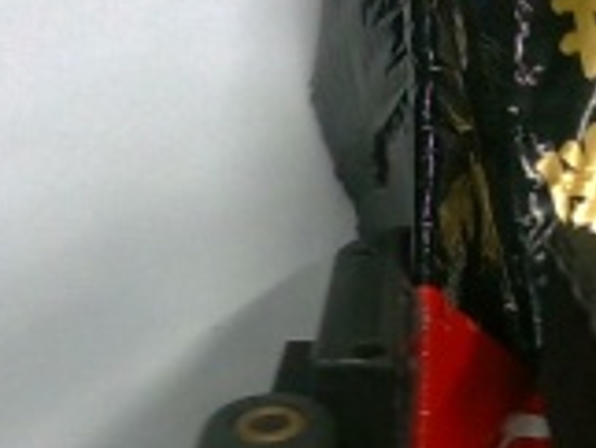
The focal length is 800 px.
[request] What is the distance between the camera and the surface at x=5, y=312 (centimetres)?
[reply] 11.7 centimetres
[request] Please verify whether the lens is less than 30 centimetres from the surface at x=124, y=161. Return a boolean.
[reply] true
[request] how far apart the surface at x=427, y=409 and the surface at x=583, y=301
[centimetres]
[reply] 1.9 centimetres
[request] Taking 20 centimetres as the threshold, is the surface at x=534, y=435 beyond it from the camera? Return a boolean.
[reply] false
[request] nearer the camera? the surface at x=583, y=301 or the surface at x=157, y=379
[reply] the surface at x=583, y=301
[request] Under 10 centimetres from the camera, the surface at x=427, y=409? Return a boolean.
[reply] true
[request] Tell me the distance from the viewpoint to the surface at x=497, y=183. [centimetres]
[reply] 9.3 centimetres
